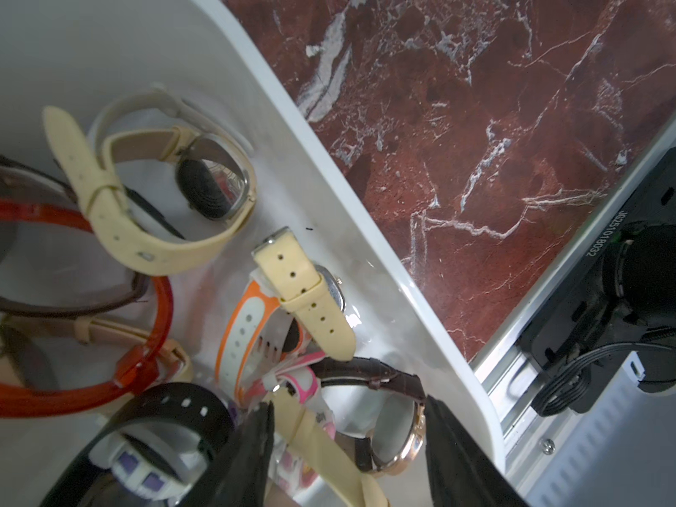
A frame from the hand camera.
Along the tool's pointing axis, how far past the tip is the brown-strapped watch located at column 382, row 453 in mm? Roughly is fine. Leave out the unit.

24

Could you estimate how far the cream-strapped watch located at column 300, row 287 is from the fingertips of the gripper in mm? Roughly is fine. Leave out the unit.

43

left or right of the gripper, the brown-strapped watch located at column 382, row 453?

right

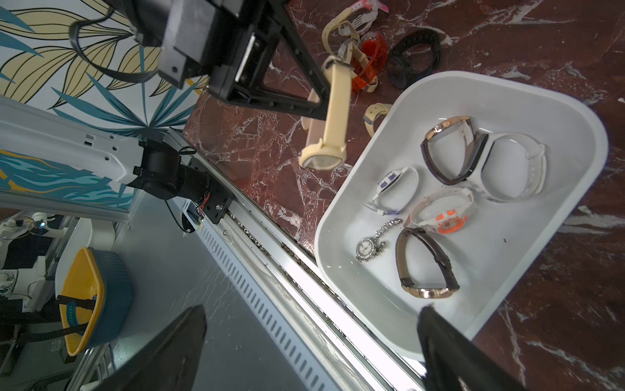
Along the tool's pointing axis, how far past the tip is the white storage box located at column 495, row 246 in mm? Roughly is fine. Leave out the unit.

115

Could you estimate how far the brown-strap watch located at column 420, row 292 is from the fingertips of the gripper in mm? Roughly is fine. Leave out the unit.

172

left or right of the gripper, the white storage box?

right

